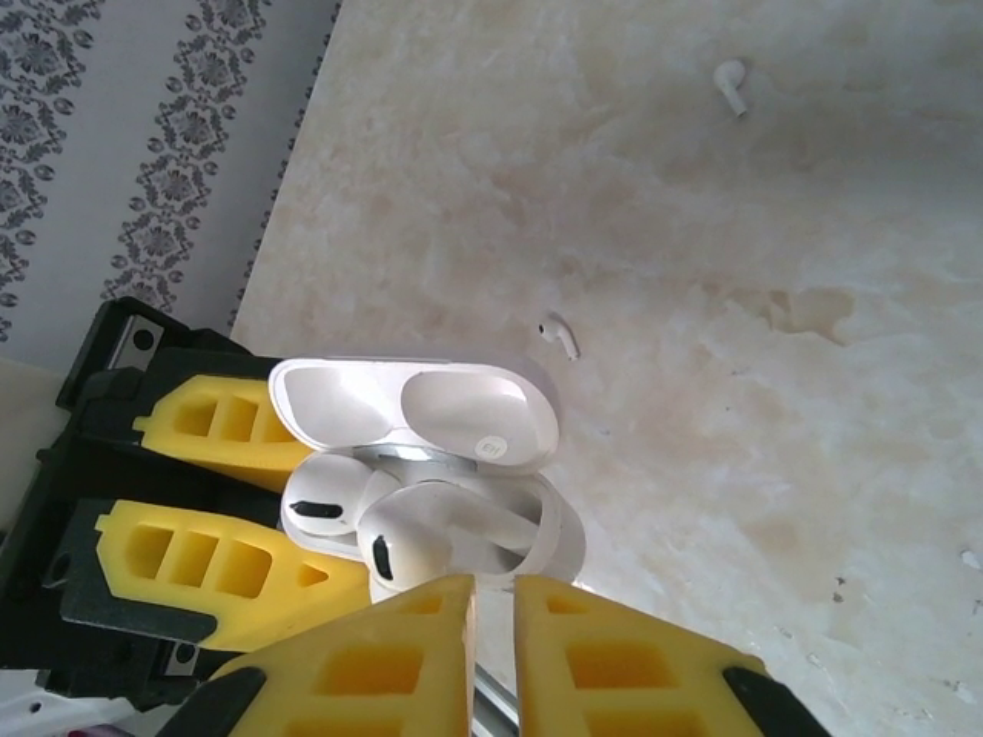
Which direction and how far sideways to align the fingertips with the earbud seen at [555, 329], in mm? Count right as positive. 42
What is the remaining forward travel for the fingers to reach the earbud seen at [555, 329], in mm? 299
